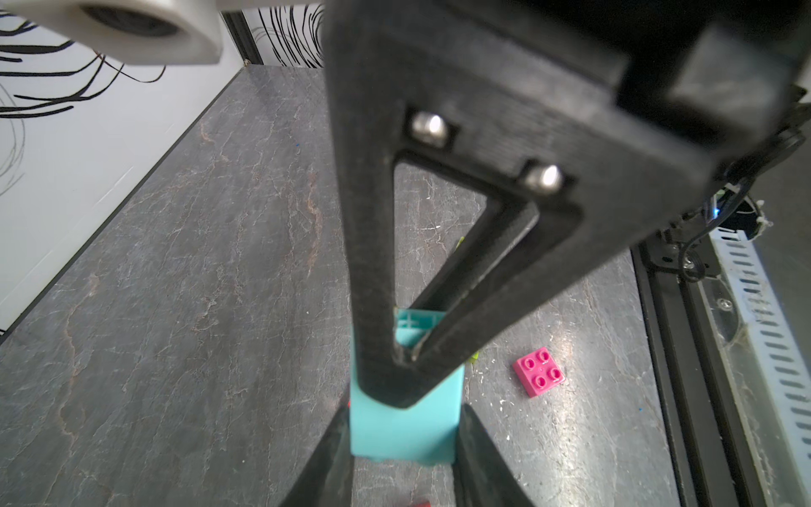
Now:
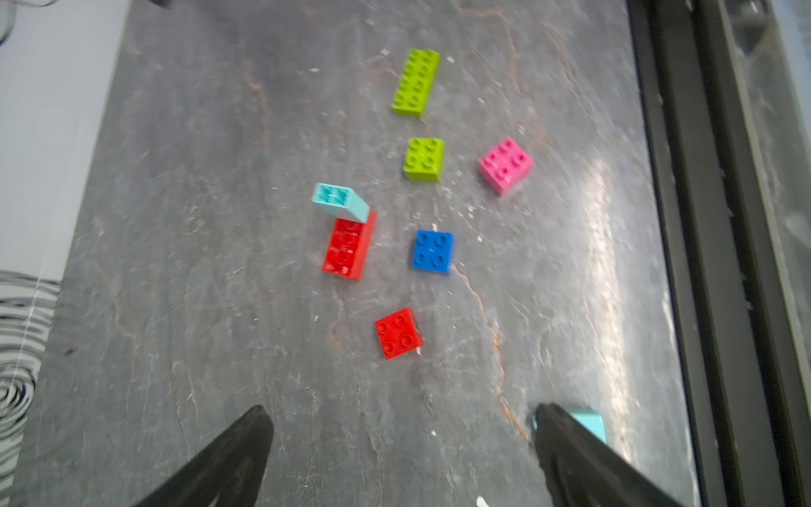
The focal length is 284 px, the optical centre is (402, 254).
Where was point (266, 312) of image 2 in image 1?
[258, 456]
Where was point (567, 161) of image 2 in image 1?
[591, 384]
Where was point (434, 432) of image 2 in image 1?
out of view
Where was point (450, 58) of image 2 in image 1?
hidden
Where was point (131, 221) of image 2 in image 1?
[133, 292]
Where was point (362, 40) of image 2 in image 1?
[420, 209]
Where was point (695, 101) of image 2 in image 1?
[692, 364]
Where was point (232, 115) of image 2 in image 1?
[284, 226]
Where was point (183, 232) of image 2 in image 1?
[191, 326]
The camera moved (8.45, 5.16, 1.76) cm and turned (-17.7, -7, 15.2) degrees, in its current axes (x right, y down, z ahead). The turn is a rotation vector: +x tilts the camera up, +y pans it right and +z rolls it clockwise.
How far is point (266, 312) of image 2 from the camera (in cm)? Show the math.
Same point in image 1: (258, 456)
Lens distortion: small, but non-square pixels can throw off triangulation
Estimated depth ≈ 29.7 cm
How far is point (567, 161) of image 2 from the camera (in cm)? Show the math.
Same point in image 1: (591, 384)
Lens distortion: small, but non-square pixels can throw off triangulation
Estimated depth ≈ 24.4 cm
